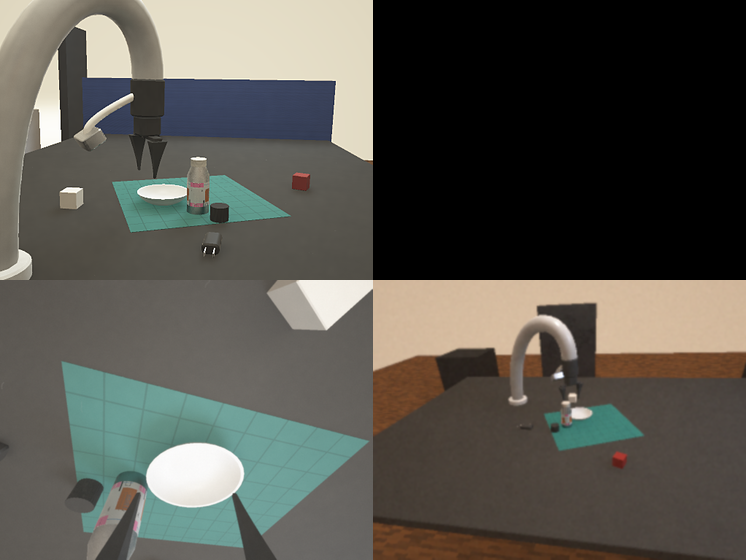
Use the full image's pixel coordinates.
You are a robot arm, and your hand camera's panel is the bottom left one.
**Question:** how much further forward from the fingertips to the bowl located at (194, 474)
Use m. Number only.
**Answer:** 0.063

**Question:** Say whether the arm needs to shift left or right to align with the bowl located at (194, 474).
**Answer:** right

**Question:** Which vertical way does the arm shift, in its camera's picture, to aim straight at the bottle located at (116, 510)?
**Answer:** down

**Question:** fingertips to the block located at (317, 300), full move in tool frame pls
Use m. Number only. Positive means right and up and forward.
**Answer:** 0.069, 0.115, 0.036

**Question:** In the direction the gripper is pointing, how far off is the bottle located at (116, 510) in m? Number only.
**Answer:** 0.017

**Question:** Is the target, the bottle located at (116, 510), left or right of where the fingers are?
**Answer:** left

